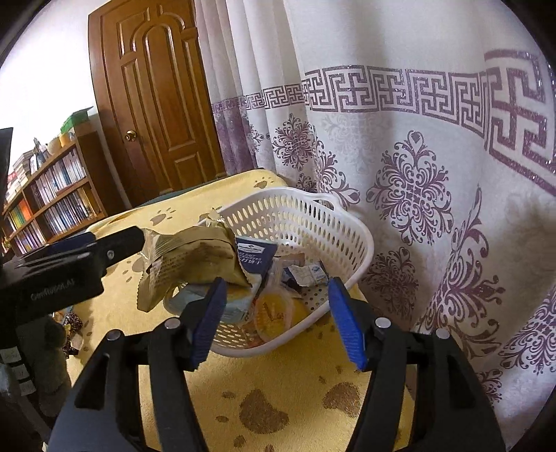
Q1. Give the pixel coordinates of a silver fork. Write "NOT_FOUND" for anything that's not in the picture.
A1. NOT_FOUND

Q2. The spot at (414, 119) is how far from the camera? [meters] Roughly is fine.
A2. ~0.17 m

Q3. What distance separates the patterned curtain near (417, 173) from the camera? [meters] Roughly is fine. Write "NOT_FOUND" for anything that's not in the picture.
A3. ~0.20 m

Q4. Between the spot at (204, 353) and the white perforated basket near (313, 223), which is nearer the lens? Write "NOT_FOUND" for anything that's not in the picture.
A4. the spot at (204, 353)

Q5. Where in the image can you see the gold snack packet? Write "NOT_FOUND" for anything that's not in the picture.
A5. (195, 261)

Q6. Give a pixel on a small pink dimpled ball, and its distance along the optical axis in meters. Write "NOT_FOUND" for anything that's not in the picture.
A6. NOT_FOUND

